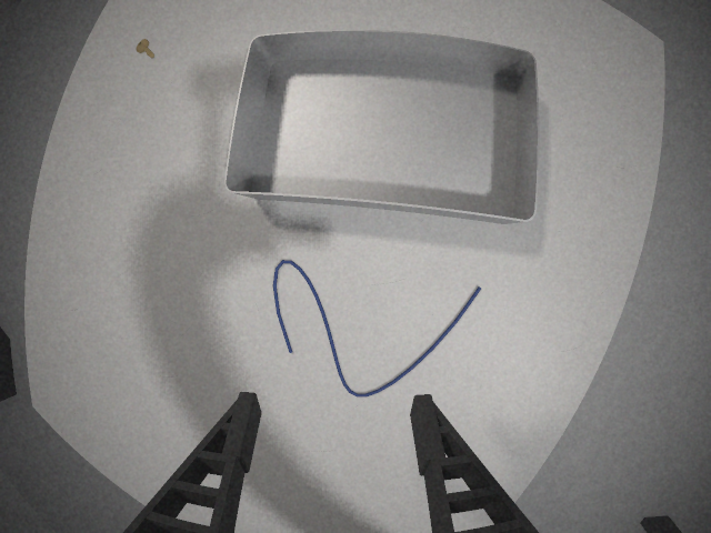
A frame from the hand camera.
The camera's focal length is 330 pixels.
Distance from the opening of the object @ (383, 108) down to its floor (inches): 2 in
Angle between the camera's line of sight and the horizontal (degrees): 81°
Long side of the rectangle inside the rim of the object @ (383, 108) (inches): 9 in
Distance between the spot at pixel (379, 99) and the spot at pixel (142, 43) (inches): 12 in
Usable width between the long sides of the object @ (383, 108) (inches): 5 in
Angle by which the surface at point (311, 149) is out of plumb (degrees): 90°
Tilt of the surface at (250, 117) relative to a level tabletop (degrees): 90°
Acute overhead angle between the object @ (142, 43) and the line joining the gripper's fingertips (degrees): 54°
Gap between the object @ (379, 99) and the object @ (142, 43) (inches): 7 in
